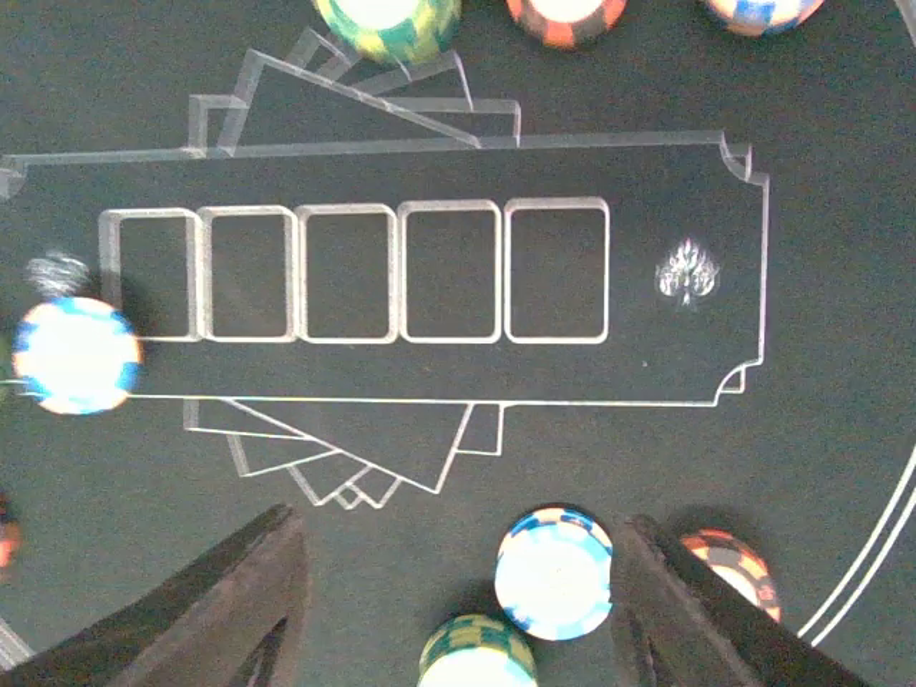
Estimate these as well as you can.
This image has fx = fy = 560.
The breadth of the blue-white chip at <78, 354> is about 0.043 m.
